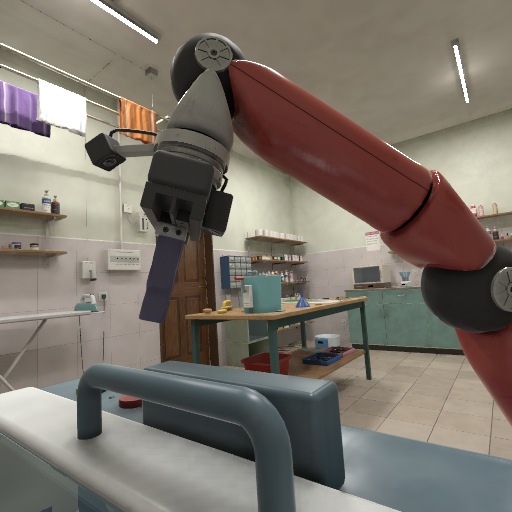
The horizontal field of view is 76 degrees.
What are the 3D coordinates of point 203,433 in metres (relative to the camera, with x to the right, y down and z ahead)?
(-0.026, 0.090, 0.165)

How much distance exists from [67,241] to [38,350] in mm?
910

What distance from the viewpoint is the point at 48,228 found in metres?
2.710

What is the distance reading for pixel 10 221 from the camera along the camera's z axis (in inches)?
99.38

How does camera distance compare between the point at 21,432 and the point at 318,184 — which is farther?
the point at 318,184

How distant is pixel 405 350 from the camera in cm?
430.2

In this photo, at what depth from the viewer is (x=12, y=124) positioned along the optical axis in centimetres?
224.8

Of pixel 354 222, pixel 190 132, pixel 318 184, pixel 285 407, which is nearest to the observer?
pixel 285 407

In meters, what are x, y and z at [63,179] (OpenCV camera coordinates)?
(-1.692, -0.672, 2.871)

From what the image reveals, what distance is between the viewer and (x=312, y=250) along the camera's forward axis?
225.07 inches

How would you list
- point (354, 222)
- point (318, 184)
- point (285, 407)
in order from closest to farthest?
point (285, 407), point (318, 184), point (354, 222)

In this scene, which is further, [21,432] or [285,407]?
[21,432]

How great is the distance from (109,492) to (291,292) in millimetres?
5610

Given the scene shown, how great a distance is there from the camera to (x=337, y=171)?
0.304m

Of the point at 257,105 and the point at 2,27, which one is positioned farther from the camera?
the point at 2,27

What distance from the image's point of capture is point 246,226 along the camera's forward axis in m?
4.882

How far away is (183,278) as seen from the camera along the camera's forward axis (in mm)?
3970

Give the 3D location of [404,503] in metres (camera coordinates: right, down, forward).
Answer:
(0.059, 0.098, 0.130)

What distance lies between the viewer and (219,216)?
0.290 metres

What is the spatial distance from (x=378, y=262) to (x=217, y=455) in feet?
17.150

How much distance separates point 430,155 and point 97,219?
4407 mm

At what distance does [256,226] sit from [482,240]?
4.795 meters

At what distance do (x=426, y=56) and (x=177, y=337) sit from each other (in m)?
3.834
